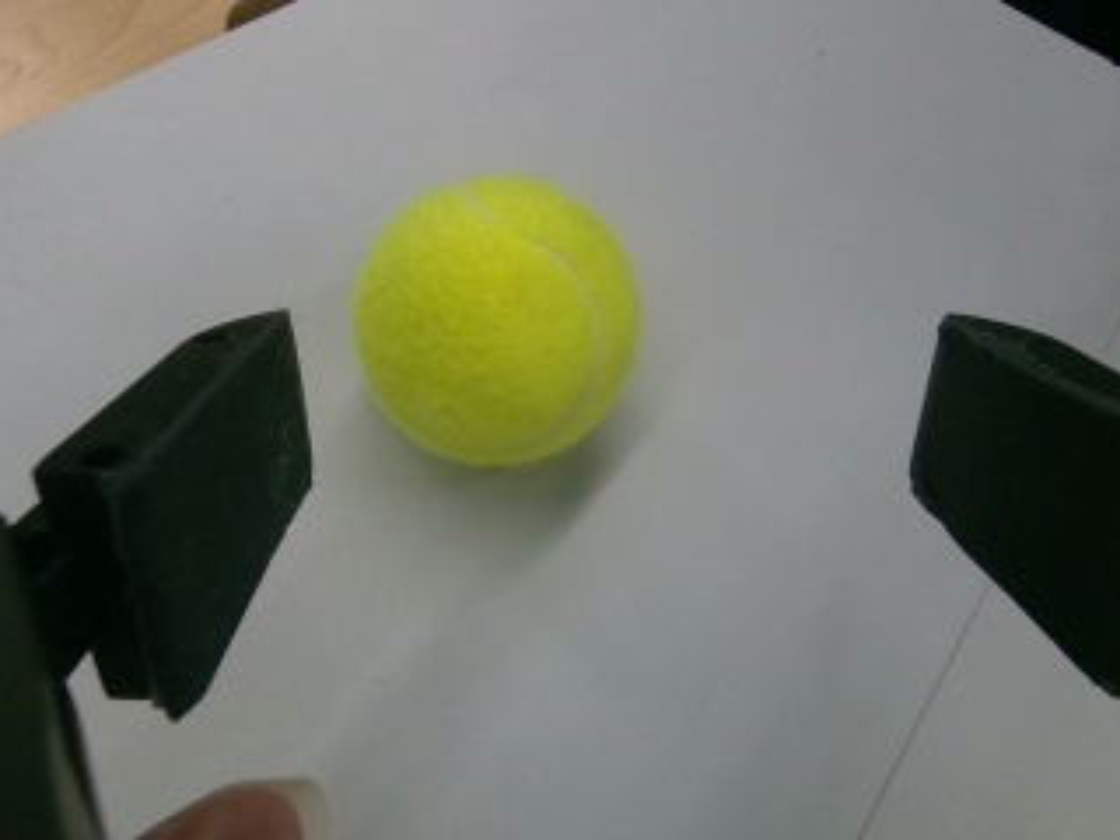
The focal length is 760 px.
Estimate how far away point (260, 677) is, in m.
0.162
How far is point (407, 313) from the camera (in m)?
0.152
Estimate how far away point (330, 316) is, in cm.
21.1
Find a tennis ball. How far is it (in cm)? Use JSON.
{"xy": [495, 299], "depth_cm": 14.8}
